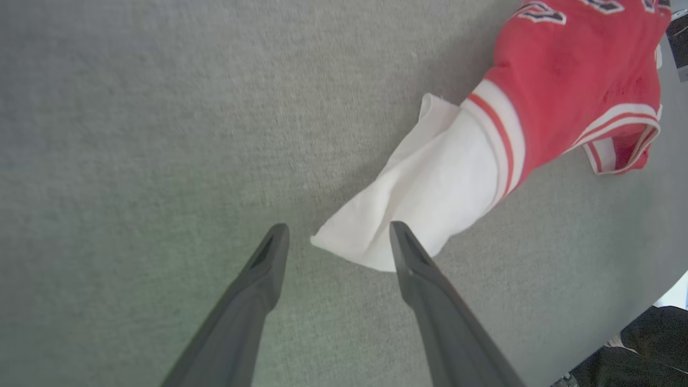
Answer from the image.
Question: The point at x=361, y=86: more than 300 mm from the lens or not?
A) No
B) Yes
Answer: A

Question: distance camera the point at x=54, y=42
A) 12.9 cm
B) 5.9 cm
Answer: A

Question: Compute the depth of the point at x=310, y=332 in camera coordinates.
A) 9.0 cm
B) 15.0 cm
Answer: B

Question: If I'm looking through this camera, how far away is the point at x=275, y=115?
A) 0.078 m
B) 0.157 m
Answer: B

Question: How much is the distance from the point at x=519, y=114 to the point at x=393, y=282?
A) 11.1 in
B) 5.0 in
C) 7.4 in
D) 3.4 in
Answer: B

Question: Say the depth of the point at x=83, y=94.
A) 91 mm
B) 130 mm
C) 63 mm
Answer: B

